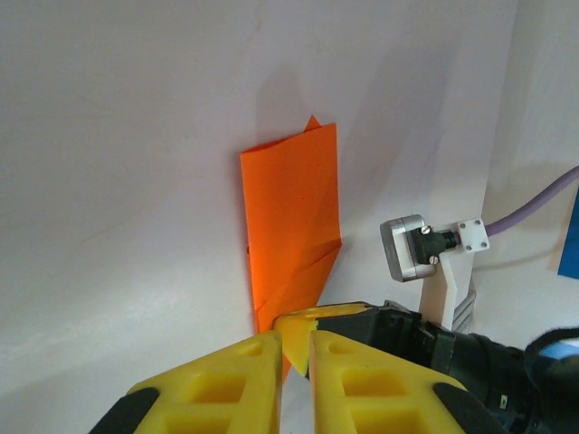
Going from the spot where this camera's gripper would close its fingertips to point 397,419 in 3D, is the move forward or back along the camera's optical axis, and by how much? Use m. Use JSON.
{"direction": "back", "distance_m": 0.035}

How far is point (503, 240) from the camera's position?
0.69 metres

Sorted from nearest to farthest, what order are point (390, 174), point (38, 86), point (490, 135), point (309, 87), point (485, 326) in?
point (38, 86), point (309, 87), point (390, 174), point (490, 135), point (485, 326)

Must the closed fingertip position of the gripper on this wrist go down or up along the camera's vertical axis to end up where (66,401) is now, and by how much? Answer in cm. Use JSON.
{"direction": "down", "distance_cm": 4.4}

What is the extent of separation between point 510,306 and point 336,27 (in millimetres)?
689

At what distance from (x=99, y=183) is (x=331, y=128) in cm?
15.9

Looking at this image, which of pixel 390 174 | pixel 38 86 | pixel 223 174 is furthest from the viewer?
pixel 390 174

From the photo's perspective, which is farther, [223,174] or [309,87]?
[309,87]

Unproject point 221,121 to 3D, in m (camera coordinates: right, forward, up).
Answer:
(-0.035, 0.182, 0.048)

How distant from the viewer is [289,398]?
10.99 inches

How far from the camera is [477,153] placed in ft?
1.78

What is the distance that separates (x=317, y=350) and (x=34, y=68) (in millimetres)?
130

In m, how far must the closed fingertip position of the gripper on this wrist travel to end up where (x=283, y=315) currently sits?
0.15

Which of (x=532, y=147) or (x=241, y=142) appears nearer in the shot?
(x=241, y=142)

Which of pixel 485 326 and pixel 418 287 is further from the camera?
pixel 485 326

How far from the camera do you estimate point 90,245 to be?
14.5cm

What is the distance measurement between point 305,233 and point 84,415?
6.26 inches

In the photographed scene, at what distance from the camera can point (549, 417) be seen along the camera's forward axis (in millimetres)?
180

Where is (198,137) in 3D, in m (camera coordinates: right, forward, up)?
(-0.045, 0.173, 0.038)

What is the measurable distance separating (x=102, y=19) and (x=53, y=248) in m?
0.09

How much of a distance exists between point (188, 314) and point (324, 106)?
157mm

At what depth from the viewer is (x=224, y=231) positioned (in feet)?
0.65

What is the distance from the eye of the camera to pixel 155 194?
16.2 cm

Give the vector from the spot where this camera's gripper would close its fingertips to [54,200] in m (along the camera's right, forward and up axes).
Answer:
(-0.090, 0.039, 0.041)

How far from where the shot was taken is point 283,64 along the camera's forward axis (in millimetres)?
206

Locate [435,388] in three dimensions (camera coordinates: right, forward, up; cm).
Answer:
(2.6, 6.2, -3.0)

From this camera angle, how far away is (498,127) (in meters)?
0.66
